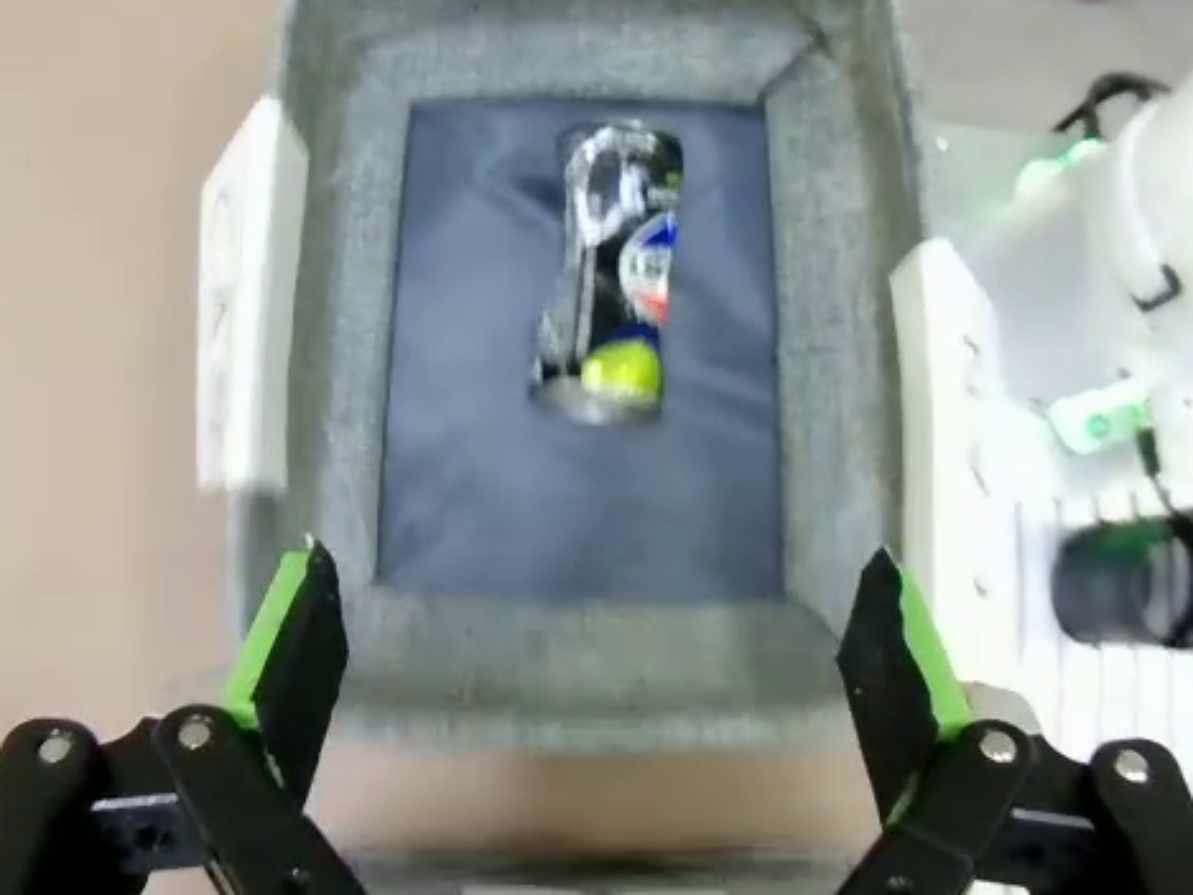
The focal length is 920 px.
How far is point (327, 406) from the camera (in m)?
0.329
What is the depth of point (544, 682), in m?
0.307
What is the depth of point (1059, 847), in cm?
8.9
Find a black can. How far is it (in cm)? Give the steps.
Location: (595, 371)
Edges: (593, 422), (622, 123)
Apparent span = √((622 - 593)² + (422 - 123)²) = 300 px
Actual span ≈ 11.6 cm
Distance from the camera = focal length × actual span / apparent span = 920 × 11.6 / 300 = 35.6 cm
